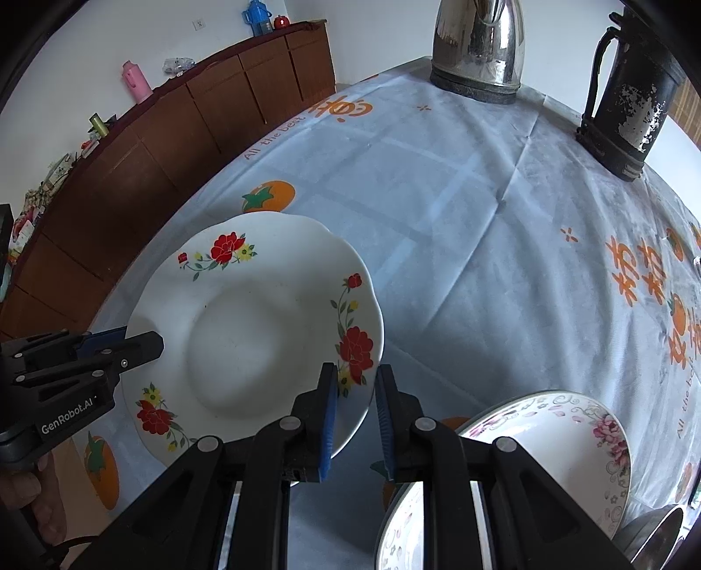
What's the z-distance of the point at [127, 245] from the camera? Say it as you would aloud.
One hundred twenty-six centimetres
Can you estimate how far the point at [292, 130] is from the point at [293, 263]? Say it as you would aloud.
Twenty-three centimetres
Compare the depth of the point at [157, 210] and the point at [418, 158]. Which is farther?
The point at [157, 210]
